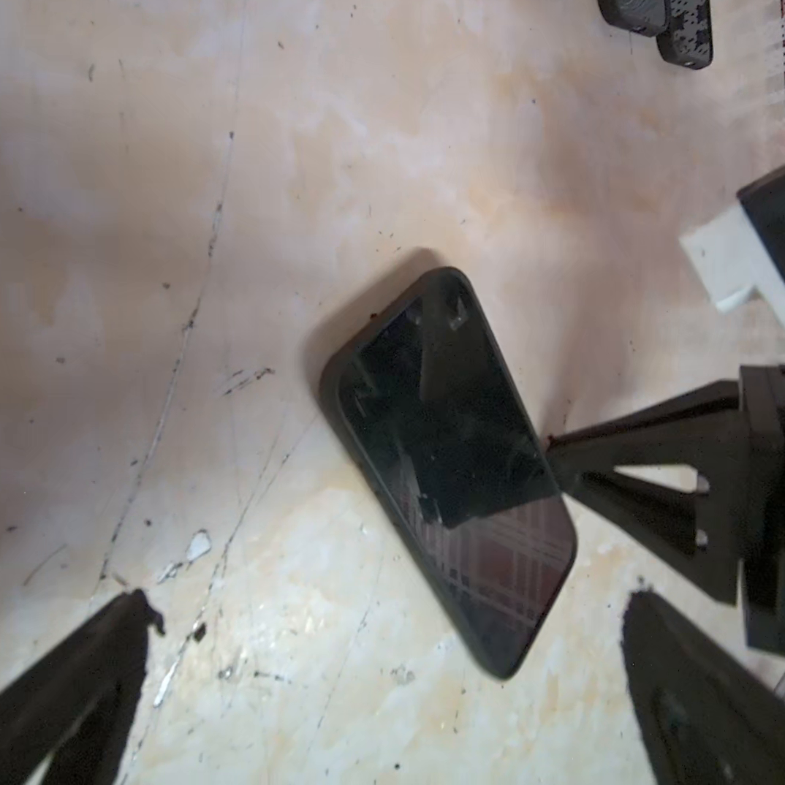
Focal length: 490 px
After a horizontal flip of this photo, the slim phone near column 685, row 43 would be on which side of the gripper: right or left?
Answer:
left
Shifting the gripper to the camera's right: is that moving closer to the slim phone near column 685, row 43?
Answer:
yes
